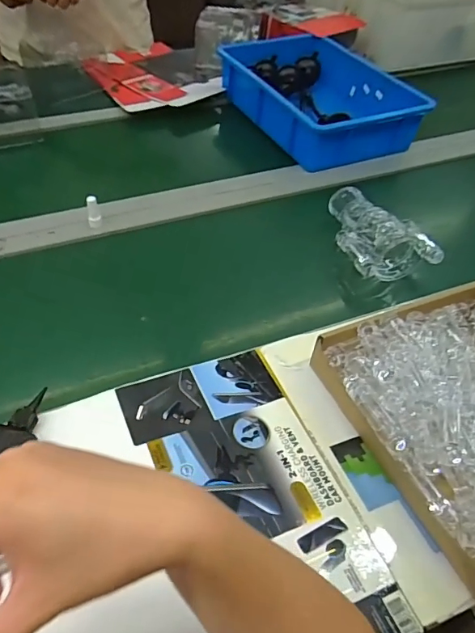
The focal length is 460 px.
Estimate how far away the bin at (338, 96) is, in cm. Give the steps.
Opposite edges: (223, 47), (402, 152)
Actual size: about 43.7 cm
Size in pixels = sqrt((402 - 223)^2 + (152 - 47)^2) = 208 px
Depth = focal length * actual size / size in pixels = 460 * 43.7 / 208 = 96.6 cm
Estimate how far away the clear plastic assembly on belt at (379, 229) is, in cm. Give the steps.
Opposite edges: (330, 197), (410, 271)
Actual size: about 17.0 cm
Size in pixels = sqrt((410 - 330)^2 + (271 - 197)^2) = 109 px
Depth = focal length * actual size / size in pixels = 460 * 17.0 / 109 = 71.7 cm
